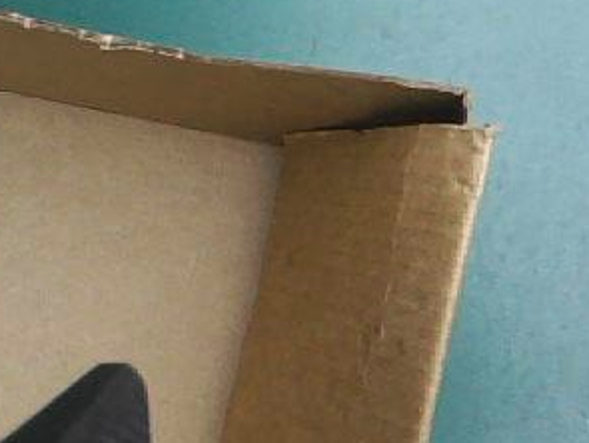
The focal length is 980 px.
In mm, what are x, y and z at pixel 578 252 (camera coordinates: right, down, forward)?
(92, 10, 314)

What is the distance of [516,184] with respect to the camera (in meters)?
0.318

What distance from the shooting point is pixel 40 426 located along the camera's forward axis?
10.4 cm

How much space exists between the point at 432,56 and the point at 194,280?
0.107 metres

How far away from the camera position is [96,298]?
0.302 metres

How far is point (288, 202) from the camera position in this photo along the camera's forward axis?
29.2cm

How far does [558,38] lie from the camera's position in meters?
0.321

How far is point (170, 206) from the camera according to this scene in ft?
1.000

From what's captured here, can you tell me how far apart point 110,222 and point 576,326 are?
149 millimetres

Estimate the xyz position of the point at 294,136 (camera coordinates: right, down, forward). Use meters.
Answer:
(0.000, -0.025, 0.291)

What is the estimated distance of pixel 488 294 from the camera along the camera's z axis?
12.41 inches

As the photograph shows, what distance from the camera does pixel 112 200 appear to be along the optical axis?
0.998 feet

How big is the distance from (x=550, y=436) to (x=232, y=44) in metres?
0.163

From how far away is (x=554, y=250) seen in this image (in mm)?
315

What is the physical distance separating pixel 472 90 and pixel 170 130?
99 mm

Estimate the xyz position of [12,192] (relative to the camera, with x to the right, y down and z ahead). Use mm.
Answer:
(-83, -9, 303)

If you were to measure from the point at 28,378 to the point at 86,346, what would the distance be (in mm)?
18
